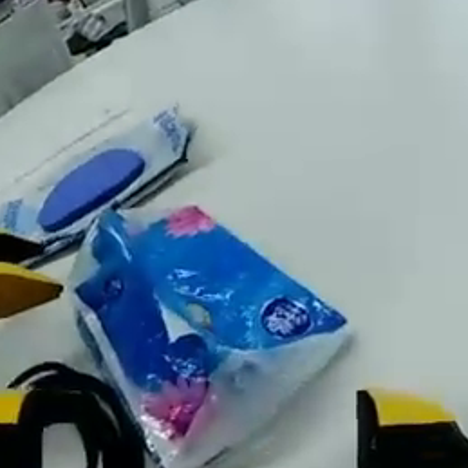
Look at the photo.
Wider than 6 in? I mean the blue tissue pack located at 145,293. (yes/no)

no

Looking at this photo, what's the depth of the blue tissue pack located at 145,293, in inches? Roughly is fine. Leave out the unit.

7

